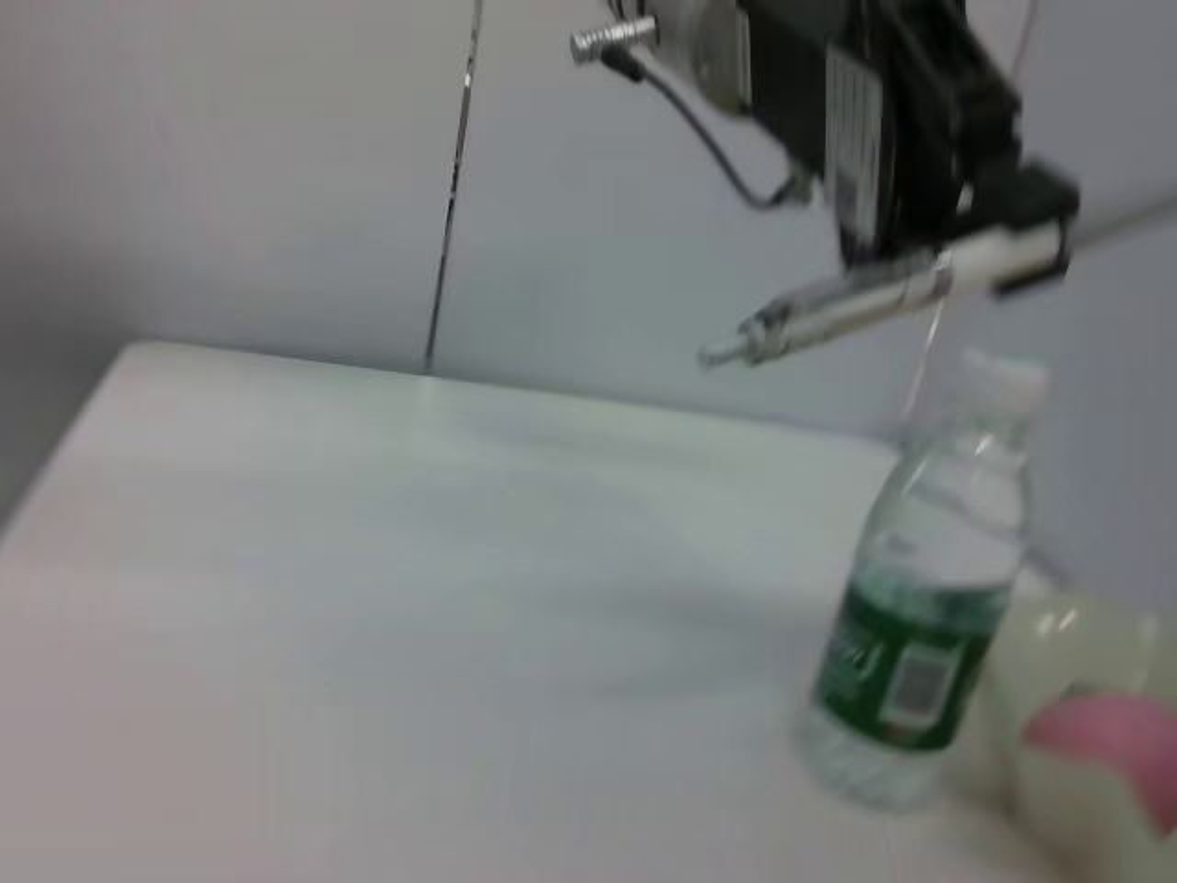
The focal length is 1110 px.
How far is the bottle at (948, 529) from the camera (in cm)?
43.4
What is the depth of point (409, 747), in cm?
41.3
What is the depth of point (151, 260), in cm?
78.2
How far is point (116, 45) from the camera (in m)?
0.722
